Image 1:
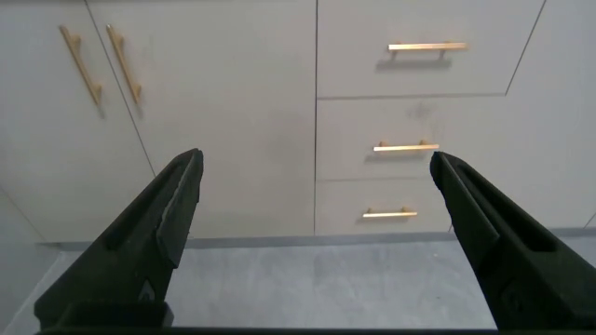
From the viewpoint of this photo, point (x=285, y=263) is 88 cm away.
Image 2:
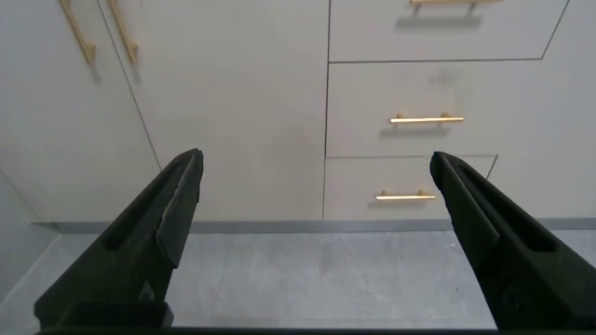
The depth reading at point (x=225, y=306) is 73 cm.
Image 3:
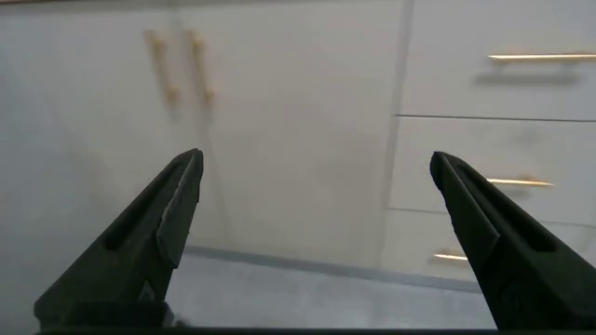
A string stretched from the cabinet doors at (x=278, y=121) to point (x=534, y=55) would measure 41 cm.
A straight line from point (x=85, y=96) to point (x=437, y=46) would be 70 cm long.
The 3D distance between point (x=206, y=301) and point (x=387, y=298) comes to 49 cm.
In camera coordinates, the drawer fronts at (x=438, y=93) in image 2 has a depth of 57 cm.
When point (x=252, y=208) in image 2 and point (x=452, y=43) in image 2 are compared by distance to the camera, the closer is point (x=452, y=43) in image 2.
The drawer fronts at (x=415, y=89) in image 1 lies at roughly 58 cm from the camera.
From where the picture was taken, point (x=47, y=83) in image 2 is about 58 cm away.
